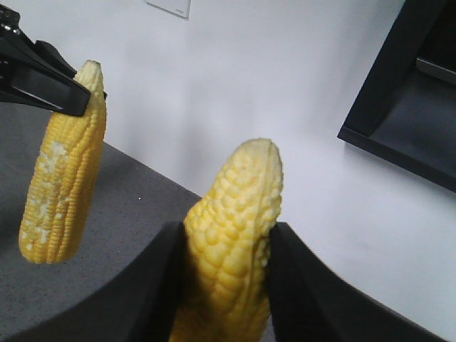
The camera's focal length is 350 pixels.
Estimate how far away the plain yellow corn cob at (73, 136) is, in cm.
30.1
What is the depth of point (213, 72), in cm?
59.9
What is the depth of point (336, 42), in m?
0.48
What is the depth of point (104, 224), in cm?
65.6
